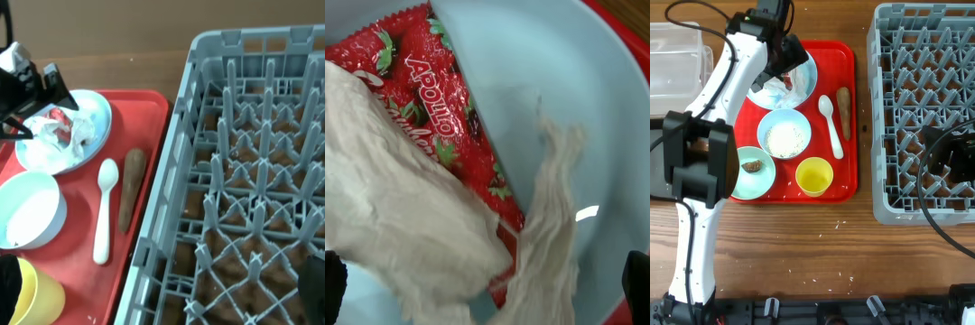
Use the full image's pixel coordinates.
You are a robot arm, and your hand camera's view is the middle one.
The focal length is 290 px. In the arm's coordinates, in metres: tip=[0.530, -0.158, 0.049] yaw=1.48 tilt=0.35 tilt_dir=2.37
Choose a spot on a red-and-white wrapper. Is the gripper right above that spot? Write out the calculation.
Red-and-white wrapper: pixel (439, 107)
Spot straight below the gripper: (467, 233)
Error right in the picture ≈ -0.010 m
Error up in the picture ≈ 0.051 m
Picture right, in the arm's axes = (cos(yaw), sin(yaw)) = (cos(1.48), sin(1.48)) = (0.091, 0.996)
Picture up, in the arm's axes = (-sin(yaw), cos(yaw)) = (-0.996, 0.091)
Move = error right × picture right + error up × picture up = -0.010 × (0.091, 0.996) + 0.051 × (-0.996, 0.091) = (-0.052, -0.005) m
Target = tip + move = (0.530, -0.158) + (-0.052, -0.005) = (0.478, -0.163) m
Distance to move = √((-0.052)² + (-0.005)²) = 0.052 m
Lined up (within 0.02 m)? 0.052 ≥ 0.02, so no
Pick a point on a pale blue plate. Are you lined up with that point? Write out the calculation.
Pale blue plate: pixel (591, 99)
Spot straight below the gripper: (467, 233)
Error right in the picture ≈ 0.057 m
Error up in the picture ≈ 0.055 m
Picture right, in the arm's axes = (cos(yaw), sin(yaw)) = (cos(1.48), sin(1.48)) = (0.091, 0.996)
Picture up, in the arm's axes = (-sin(yaw), cos(yaw)) = (-0.996, 0.091)
Move = error right × picture right + error up × picture up = 0.057 × (0.091, 0.996) + 0.055 × (-0.996, 0.091) = (-0.050, 0.062) m
Target = tip + move = (0.530, -0.158) + (-0.050, 0.062) = (0.480, -0.096) m
Distance to move = √((-0.050)² + 0.062²) = 0.080 m
Lined up (within 0.02 m)? 0.080 ≥ 0.02, so no
